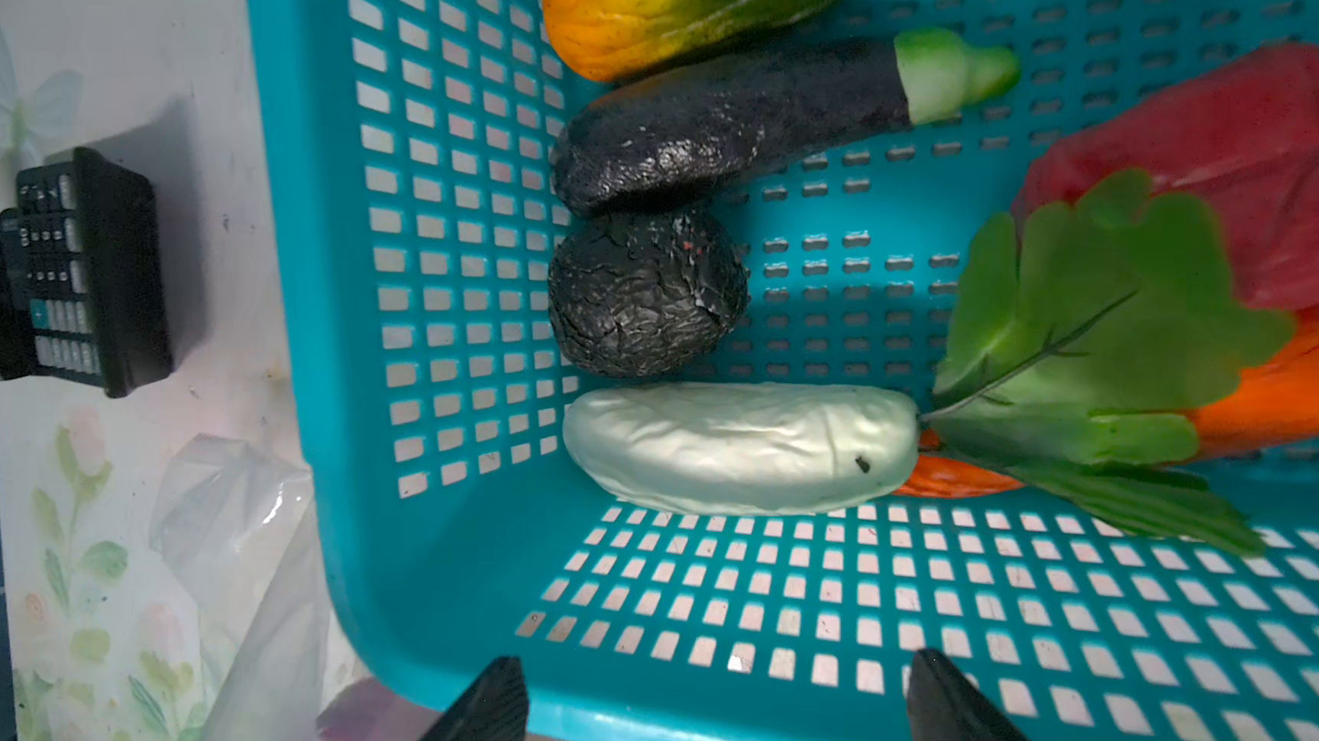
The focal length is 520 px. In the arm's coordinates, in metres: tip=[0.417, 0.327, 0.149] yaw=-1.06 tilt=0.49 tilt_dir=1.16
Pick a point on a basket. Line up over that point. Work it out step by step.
Basket: pixel (1213, 686)
Where the gripper would land: (779, 528)
Gap right in the picture: about 0.103 m
Gap up in the picture: about -0.014 m
Picture right, in the arm's axes = (cos(yaw), sin(yaw)) = (cos(-1.06), sin(-1.06)) = (0.489, -0.872)
Picture up, in the arm's axes = (-sin(yaw), cos(yaw)) = (0.872, 0.489)
Move = gap right * picture right + gap up * picture up = 0.103 * (0.489, -0.872) + (-0.014) * (0.872, 0.489) = (0.038, -0.097) m
Goal = tip + move = (0.417, 0.327) + (0.038, -0.097) = (0.455, 0.230) m
Distance to move = sqrt(0.038^2 + (-0.097)^2) = 0.104 m
Lined up before moving (within 0.02 m)? 0.104 >= 0.02, so no
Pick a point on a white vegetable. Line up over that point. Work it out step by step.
White vegetable: pixel (690, 448)
Where the gripper would land: (779, 528)
Gap right in the picture: about -0.028 m
Gap up in the picture: about 0.026 m
Picture right, in the arm's axes = (cos(yaw), sin(yaw)) = (cos(-1.06), sin(-1.06)) = (0.489, -0.872)
Picture up, in the arm's axes = (-sin(yaw), cos(yaw)) = (0.872, 0.489)
Move = gap right * picture right + gap up * picture up = -0.028 * (0.489, -0.872) + 0.026 * (0.872, 0.489) = (0.009, 0.037) m
Goal = tip + move = (0.417, 0.327) + (0.009, 0.037) = (0.426, 0.364) m
Distance to move = sqrt(0.009^2 + 0.037^2) = 0.038 m
Lined up before moving (within 0.02 m)? 0.038 >= 0.02, so no
